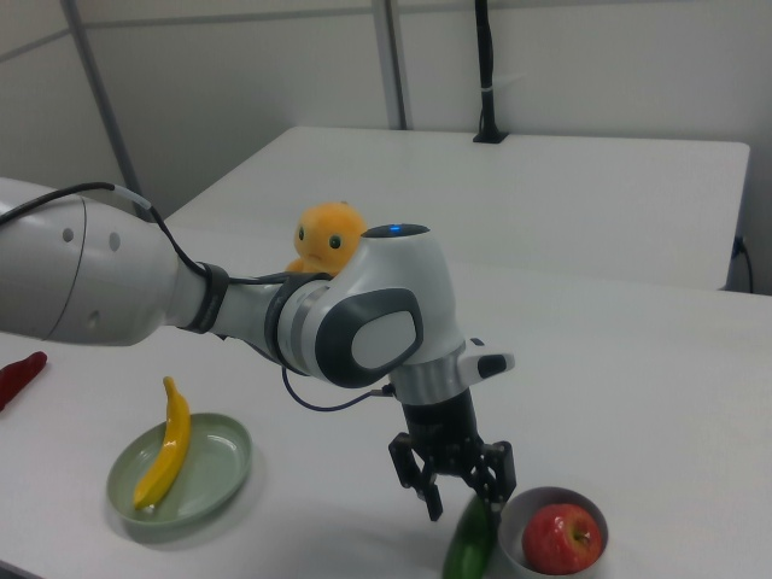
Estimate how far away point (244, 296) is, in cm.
71.1
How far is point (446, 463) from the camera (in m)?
0.794
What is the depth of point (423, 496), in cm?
83.8
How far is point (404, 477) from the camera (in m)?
0.832
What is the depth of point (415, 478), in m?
0.839
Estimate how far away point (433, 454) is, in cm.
79.2
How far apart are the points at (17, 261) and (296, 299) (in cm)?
26.6
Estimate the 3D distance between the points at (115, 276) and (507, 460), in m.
0.448
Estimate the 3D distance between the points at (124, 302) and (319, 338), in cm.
18.2
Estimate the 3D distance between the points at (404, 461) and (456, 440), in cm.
9.5
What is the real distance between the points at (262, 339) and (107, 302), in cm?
23.1
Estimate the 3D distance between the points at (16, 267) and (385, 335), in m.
0.307
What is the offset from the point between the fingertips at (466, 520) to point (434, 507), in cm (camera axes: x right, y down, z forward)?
-3.5, -1.3, 0.8
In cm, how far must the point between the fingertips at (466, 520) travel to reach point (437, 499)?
4.0
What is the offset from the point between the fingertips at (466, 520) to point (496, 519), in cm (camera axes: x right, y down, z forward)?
2.9, -1.1, -3.2
